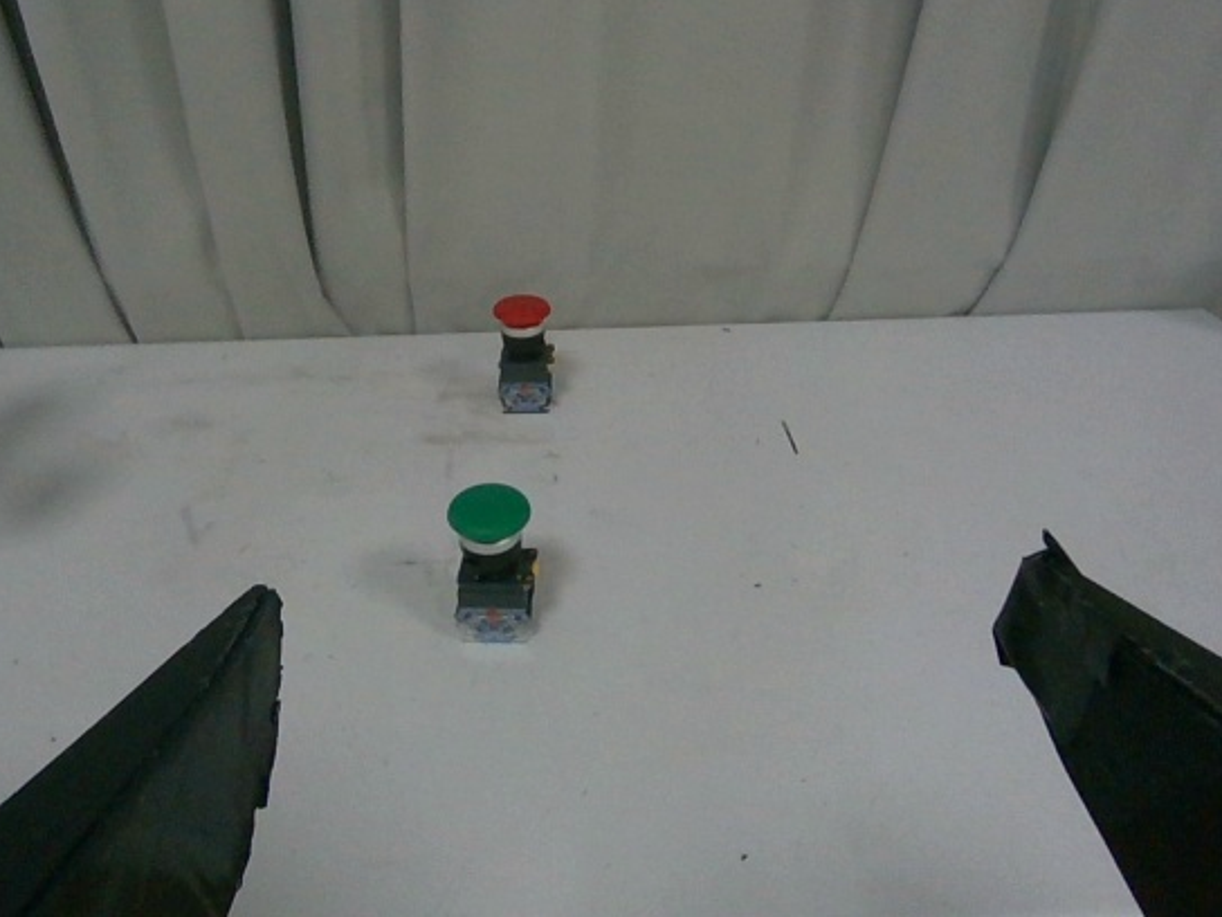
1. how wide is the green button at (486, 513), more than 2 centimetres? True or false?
true
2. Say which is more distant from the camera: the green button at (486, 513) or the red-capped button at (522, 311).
the red-capped button
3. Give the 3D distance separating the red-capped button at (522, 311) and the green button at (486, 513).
8 inches
